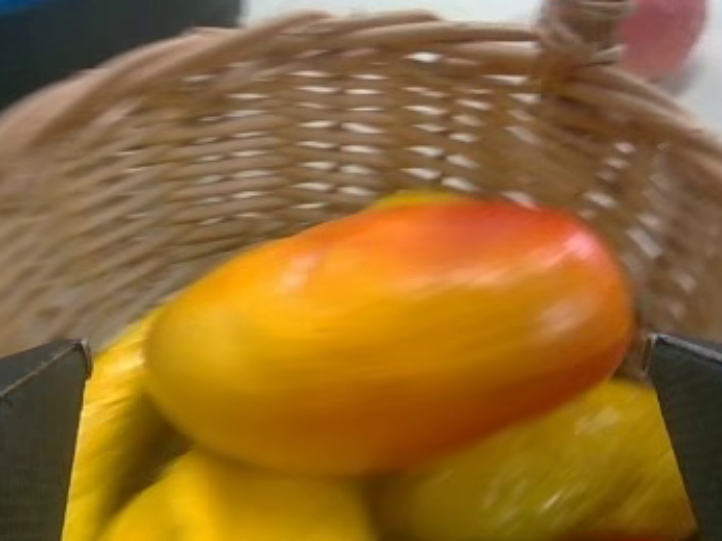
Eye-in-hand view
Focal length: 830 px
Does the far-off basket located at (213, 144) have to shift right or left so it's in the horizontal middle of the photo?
Right
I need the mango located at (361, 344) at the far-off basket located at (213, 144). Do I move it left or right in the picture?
Left
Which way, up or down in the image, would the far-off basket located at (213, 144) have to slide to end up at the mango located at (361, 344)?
Down
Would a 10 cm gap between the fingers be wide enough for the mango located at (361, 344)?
Yep
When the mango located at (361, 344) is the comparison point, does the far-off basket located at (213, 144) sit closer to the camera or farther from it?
Farther
